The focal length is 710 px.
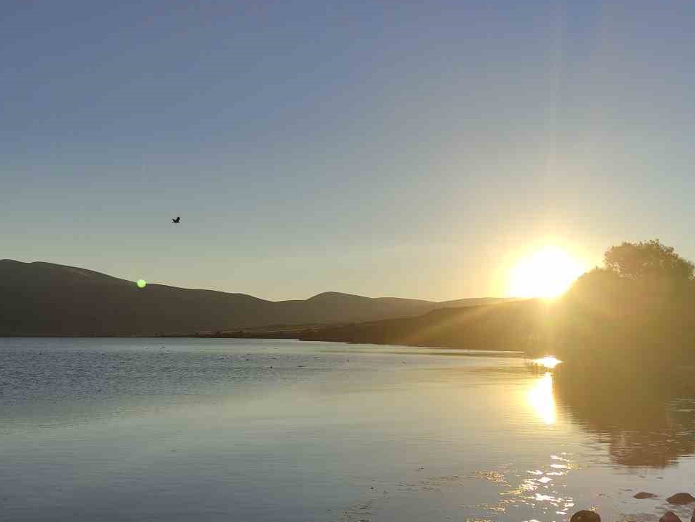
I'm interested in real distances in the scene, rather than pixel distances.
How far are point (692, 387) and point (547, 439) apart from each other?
34.3m

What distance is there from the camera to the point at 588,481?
25.8 metres

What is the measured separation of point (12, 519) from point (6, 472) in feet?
24.0

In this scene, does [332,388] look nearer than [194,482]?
No

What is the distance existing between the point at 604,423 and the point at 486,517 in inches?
979

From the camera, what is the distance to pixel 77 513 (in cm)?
2080

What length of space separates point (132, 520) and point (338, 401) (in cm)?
3603

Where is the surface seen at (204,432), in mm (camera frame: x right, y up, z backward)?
(-7678, -9293, -37769)

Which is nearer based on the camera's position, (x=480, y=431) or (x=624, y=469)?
(x=624, y=469)

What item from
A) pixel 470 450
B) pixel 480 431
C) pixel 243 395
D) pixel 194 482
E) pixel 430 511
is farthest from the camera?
pixel 243 395

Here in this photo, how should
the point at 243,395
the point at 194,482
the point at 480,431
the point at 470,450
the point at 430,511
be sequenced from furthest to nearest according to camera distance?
the point at 243,395
the point at 480,431
the point at 470,450
the point at 194,482
the point at 430,511

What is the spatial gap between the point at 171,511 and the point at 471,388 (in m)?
50.4

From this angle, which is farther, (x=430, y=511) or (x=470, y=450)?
(x=470, y=450)

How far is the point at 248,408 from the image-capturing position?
5019 cm

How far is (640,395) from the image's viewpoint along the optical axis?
58.4 metres

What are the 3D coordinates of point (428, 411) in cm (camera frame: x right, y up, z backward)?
(561, -1052, -4910)

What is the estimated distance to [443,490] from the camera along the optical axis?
79.7 ft

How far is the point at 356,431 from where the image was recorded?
1519 inches

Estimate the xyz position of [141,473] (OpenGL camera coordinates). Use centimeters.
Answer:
(-790, -817, -2679)

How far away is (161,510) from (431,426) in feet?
73.1

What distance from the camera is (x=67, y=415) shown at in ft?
145

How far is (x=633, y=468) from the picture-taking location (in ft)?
93.1

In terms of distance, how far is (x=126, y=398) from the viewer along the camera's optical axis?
181ft
